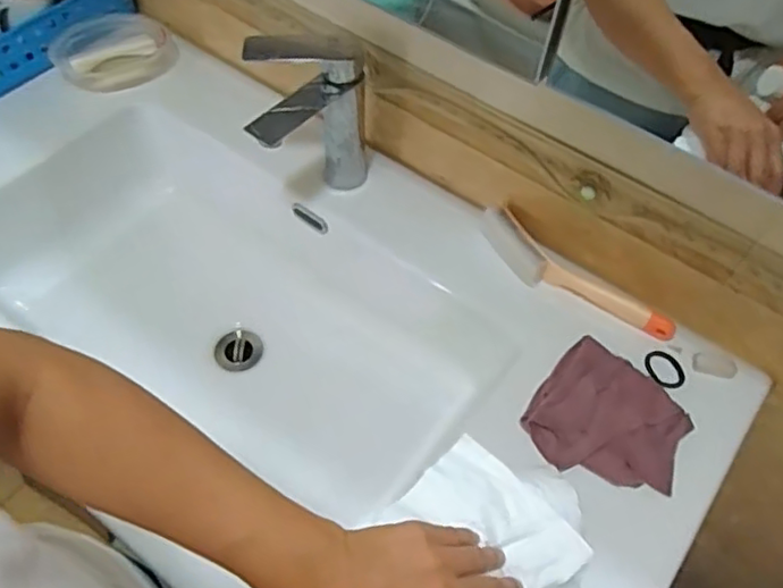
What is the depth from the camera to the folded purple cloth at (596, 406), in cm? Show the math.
Edges: (530, 400), (671, 492)
True size across the view ≈ 16.1 cm
Size in pixels = √((671 − 530)² + (492 − 400)²) = 168 px
Focal length ≈ 680 px
Depth = focal length × true size / size in pixels = 680 × 16.1 / 168 = 65.2 cm
